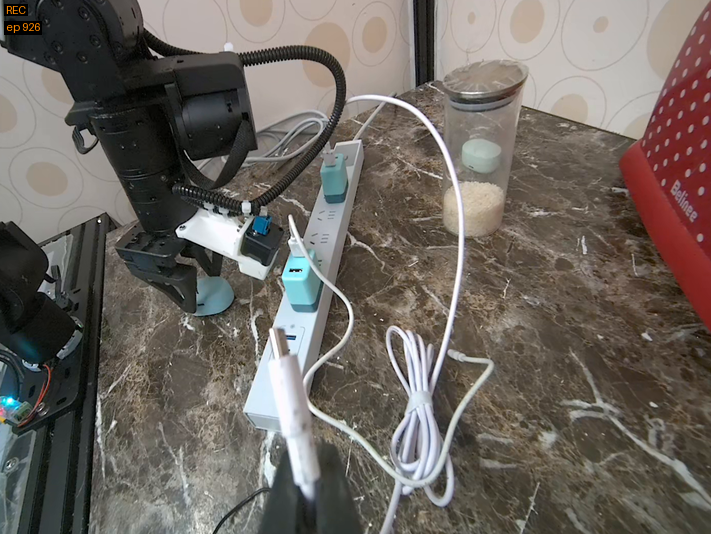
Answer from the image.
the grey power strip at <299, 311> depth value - 32.9 cm
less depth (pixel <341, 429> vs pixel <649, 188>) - pixel <341, 429>
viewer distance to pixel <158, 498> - 26.0 cm
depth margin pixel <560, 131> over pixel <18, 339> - 21.4 cm
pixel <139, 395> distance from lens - 32.6 cm
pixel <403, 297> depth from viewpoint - 36.7 cm
